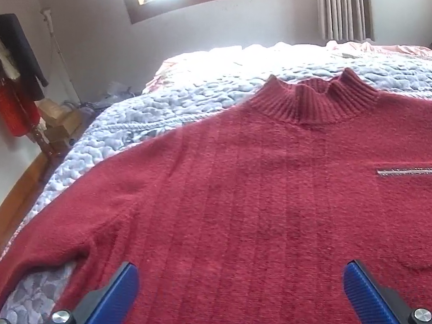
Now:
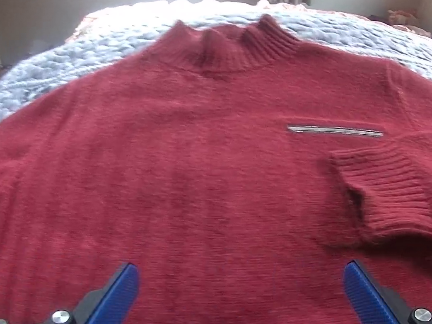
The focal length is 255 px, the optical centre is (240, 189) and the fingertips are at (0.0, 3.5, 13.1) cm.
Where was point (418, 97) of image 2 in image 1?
out of view
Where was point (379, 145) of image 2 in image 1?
out of view
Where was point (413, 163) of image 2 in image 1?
out of view
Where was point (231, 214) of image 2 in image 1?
[336, 244]
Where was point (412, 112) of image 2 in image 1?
out of view
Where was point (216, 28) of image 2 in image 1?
[306, 83]
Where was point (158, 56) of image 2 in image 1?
[259, 109]
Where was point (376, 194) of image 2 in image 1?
out of view
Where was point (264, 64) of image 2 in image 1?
[351, 115]
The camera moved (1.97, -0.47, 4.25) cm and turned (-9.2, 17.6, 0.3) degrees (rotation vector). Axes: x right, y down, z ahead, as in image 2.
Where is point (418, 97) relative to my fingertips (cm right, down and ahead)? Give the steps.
Same point in image 1: out of view, so can't triangulate
Depth ~ 20.6 cm
Right of the camera ~ 18.6 cm
Down from the camera ~ -9.7 cm
Offset = (right, down, depth) - fingertips = (18.6, -9.7, 20.6) - (0.0, 3.5, 13.1) = (18.6, -13.2, 7.5) cm
Between the fingers? no
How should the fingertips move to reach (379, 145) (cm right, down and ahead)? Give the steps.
Same point in image 1: out of view, so can't triangulate
Depth ~ 18.3 cm
Right of the camera ~ 11.3 cm
Down from the camera ~ -3.6 cm
Offset = (right, down, depth) - fingertips = (11.3, -3.6, 18.3) - (0.0, 3.5, 13.1) = (11.3, -7.1, 5.2) cm
Between the fingers? no
